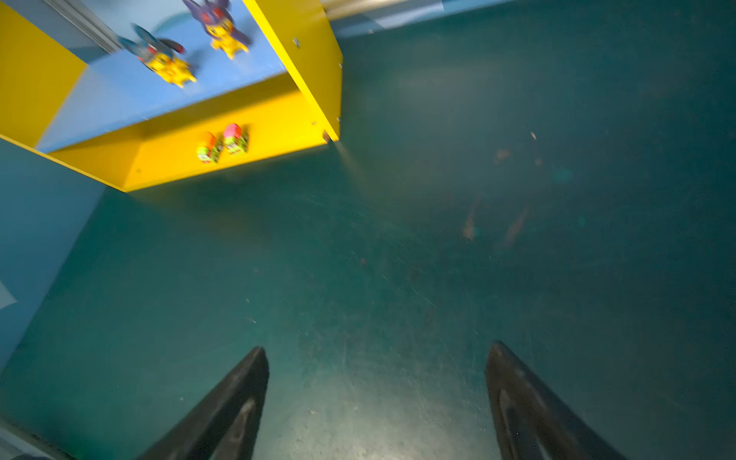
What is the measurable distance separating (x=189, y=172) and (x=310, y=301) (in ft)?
1.219

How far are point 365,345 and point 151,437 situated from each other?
304 millimetres

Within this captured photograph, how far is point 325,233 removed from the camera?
14.39 inches

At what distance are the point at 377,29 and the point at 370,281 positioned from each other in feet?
1.502

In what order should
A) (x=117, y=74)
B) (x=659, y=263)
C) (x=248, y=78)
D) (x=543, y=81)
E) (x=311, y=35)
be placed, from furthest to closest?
(x=117, y=74)
(x=311, y=35)
(x=543, y=81)
(x=248, y=78)
(x=659, y=263)

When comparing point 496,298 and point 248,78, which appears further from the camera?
point 248,78

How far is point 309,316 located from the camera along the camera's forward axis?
0.326 metres

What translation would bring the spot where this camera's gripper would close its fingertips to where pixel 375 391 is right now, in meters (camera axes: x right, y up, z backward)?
(0.007, -0.124, -0.179)

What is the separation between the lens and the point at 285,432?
0.936 feet

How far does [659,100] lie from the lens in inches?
11.76

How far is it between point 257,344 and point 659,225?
46.2 centimetres

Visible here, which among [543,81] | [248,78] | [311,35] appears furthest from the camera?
[311,35]

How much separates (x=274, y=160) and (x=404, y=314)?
325 mm

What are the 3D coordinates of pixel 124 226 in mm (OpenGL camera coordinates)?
(-482, -20, -508)

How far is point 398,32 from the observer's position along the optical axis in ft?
1.587

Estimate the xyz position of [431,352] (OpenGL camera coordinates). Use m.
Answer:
(0.067, -0.134, -0.272)

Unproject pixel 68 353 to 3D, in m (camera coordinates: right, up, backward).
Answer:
(-0.496, -0.213, -0.425)

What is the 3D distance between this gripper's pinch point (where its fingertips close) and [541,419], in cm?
5.3

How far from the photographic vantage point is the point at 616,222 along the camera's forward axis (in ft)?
0.873

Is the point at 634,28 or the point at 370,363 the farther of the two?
the point at 634,28

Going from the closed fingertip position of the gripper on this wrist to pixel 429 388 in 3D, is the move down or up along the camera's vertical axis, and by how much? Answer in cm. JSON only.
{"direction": "down", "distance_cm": 11.2}

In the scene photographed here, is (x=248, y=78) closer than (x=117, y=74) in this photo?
Yes

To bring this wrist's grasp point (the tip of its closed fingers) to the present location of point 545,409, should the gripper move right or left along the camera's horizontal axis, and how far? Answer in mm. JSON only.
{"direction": "right", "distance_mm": 45}

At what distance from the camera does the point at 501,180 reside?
319 mm

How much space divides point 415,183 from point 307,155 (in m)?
0.193

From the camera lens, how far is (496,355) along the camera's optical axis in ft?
0.299

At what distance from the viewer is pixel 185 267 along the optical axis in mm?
420
